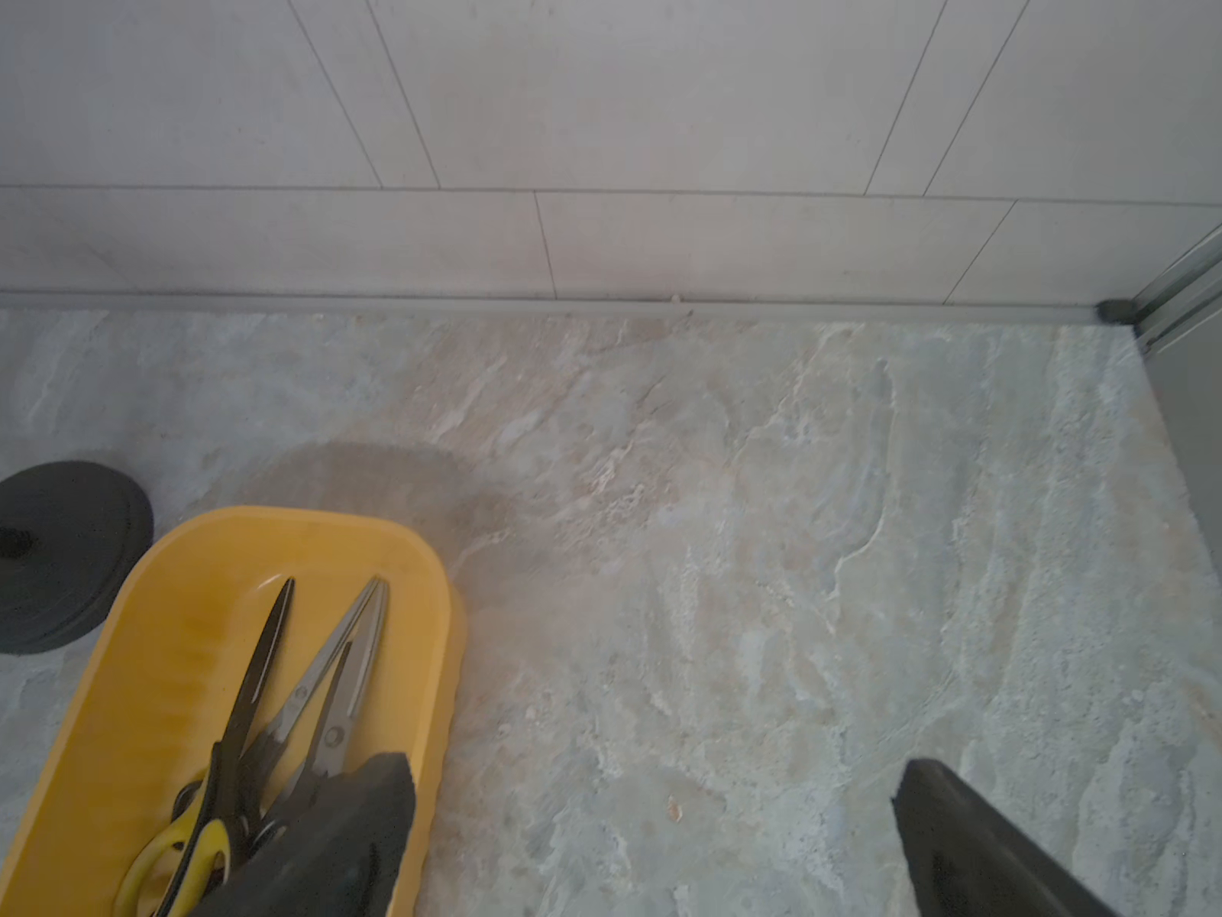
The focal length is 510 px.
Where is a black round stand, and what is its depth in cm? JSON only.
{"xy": [45, 545], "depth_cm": 31.5}
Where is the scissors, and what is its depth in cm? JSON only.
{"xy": [254, 766], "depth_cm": 28.5}
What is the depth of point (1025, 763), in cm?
29.1
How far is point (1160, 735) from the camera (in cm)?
29.7
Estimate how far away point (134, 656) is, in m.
0.26
